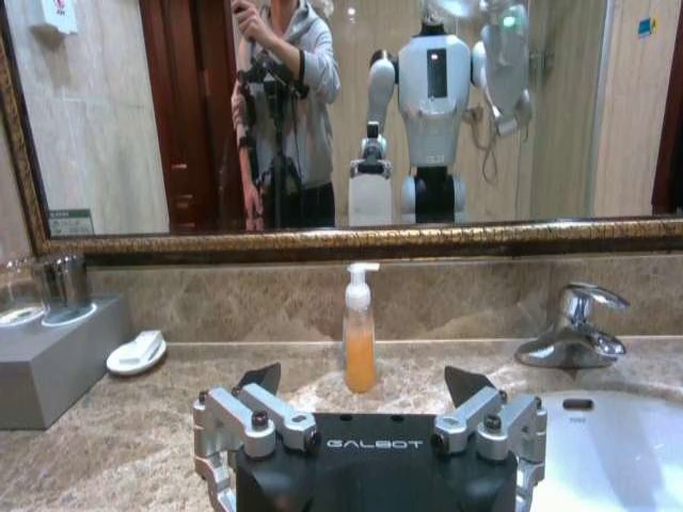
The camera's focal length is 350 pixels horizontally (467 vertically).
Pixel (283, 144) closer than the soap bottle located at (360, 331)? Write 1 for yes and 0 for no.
0

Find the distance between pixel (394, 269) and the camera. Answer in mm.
I'd estimate 581 mm.

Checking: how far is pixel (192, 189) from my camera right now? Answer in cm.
About 176.3 cm from the camera.

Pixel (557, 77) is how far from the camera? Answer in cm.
Close to 224.2 cm.

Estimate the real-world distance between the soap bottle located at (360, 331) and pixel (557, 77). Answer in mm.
I get 2407 mm.

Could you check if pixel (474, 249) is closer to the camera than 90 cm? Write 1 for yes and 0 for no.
1

